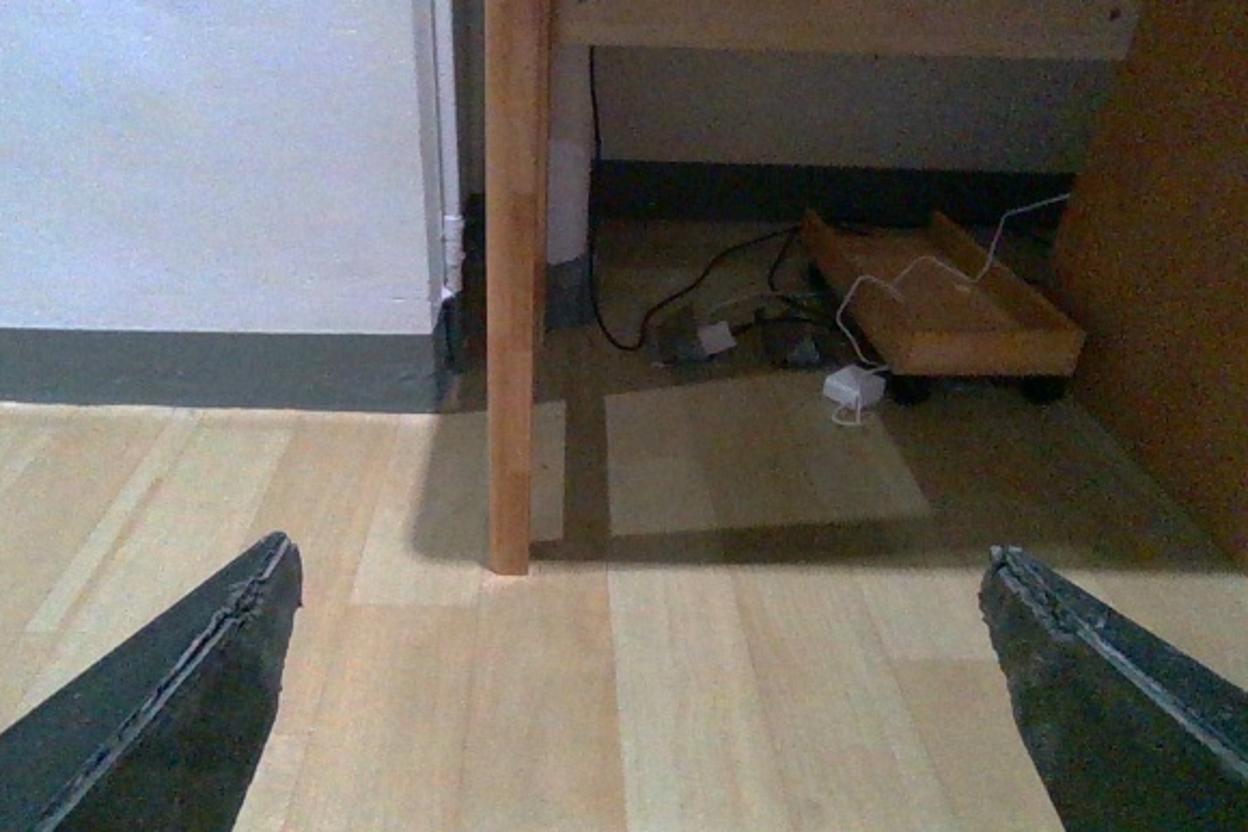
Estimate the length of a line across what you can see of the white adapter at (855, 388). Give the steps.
True size: about 7.0 cm
Opposite edges: (826, 378), (879, 396)
Apparent size = sqrt((879 - 826)^2 + (396 - 378)^2) = 56 px
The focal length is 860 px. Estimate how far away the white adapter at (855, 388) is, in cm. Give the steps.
Depth = focal length * true size / apparent size = 860 * 7.0 / 56 = 107.5 cm
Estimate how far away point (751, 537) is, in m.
0.885
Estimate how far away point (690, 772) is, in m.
0.648
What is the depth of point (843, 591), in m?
0.820
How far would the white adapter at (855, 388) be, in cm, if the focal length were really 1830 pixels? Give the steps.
Depth = focal length * true size / apparent size = 1830 * 7.0 / 56 = 228.8 cm
